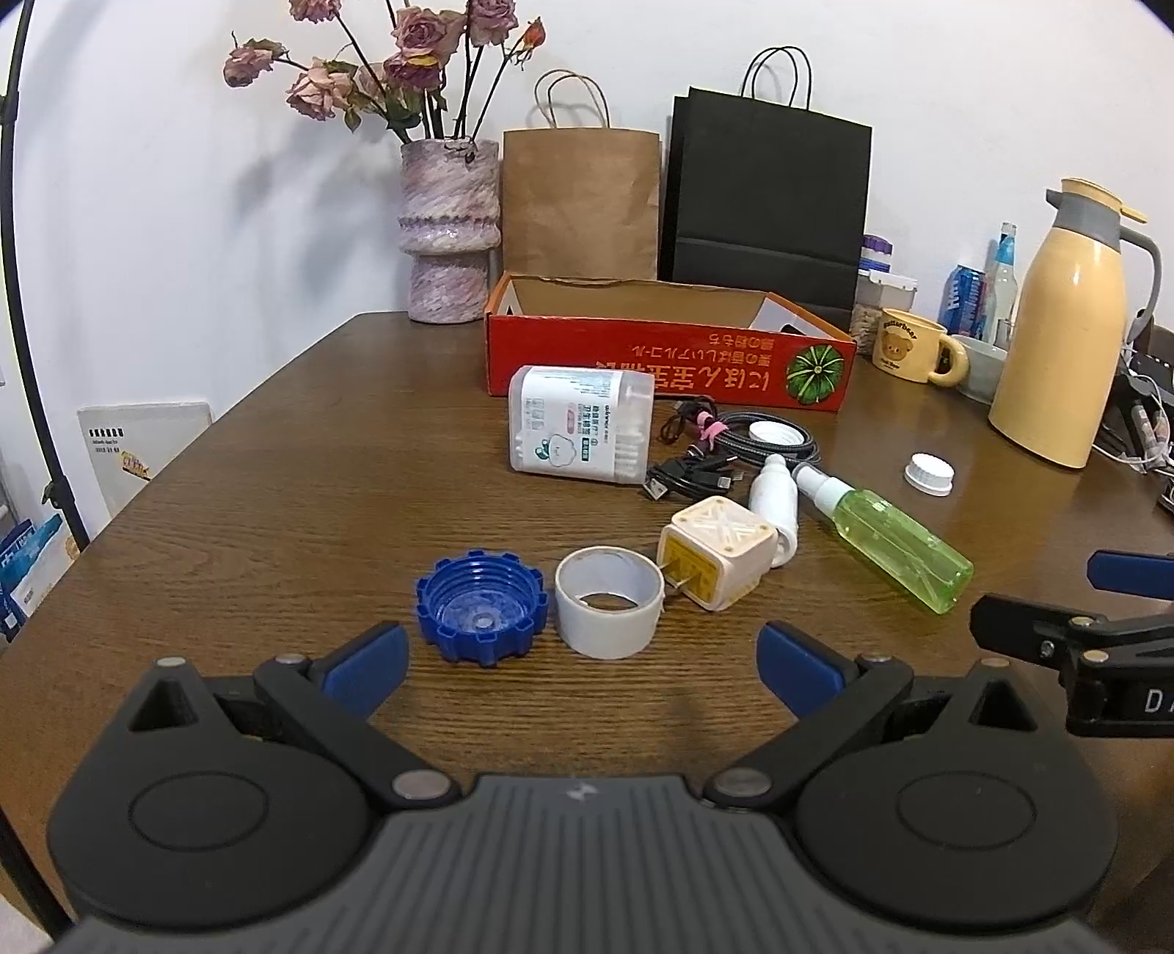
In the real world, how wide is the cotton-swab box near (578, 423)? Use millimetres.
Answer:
83 millimetres
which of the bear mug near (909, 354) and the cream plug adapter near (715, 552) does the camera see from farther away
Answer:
the bear mug
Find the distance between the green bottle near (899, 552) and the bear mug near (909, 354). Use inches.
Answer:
18.8 inches
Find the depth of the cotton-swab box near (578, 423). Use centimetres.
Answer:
31.3 centimetres
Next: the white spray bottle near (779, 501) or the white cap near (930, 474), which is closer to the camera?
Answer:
the white spray bottle
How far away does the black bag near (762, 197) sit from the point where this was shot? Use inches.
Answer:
23.1 inches
